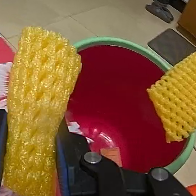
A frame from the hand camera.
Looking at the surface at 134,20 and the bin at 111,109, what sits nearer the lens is the bin at 111,109.
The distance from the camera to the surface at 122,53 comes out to 390 millimetres.
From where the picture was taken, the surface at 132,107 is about 468 millimetres away.
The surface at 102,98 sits 479 millimetres from the camera.
